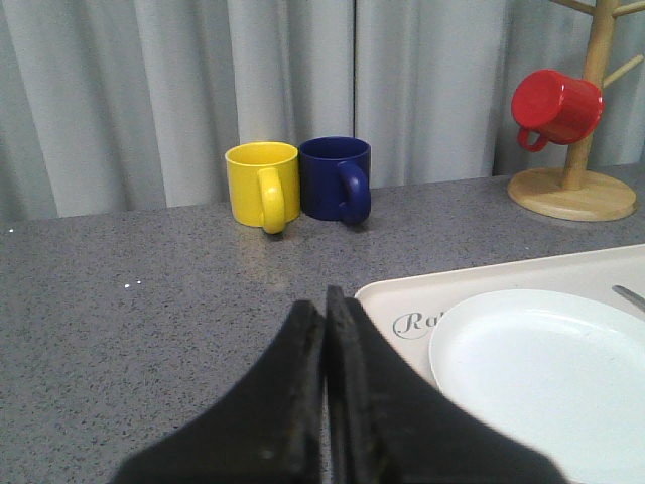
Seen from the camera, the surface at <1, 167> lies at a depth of 25.1 inches.
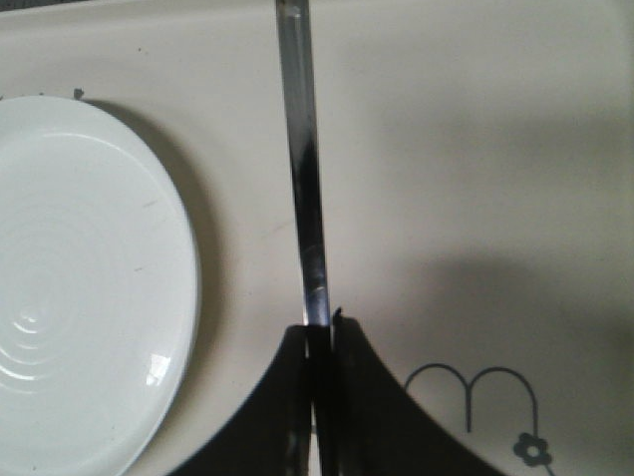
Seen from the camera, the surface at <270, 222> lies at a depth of 8.2 inches.
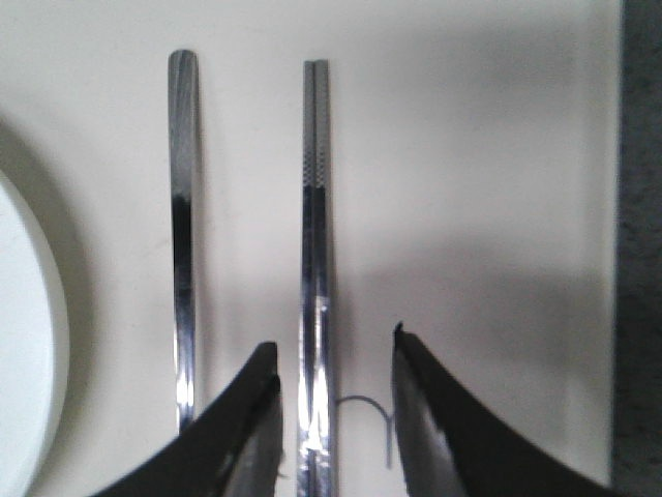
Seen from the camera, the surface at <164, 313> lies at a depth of 6.9 inches.
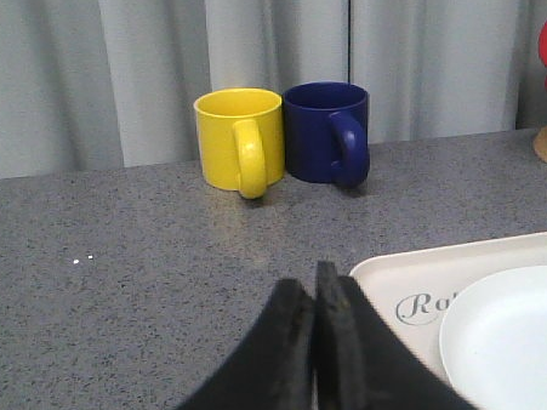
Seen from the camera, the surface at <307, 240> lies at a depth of 20.1 inches.
